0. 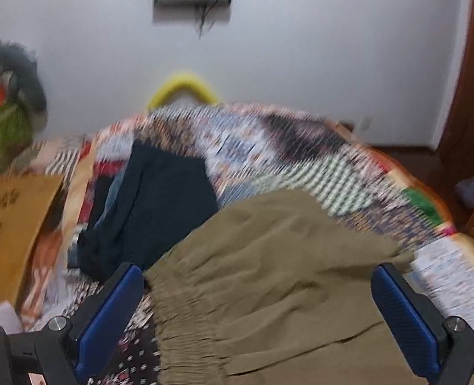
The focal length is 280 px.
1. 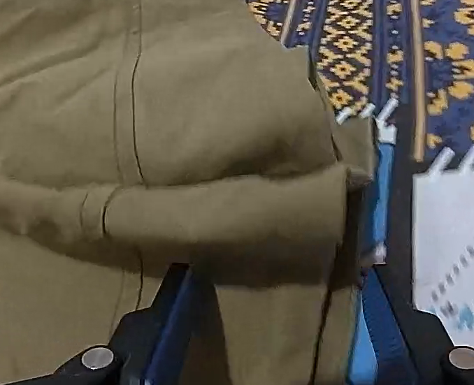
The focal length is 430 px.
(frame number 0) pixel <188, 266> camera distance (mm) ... 358
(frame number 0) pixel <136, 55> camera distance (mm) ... 1283
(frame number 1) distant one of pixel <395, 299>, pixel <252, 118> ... pixel <252, 118>
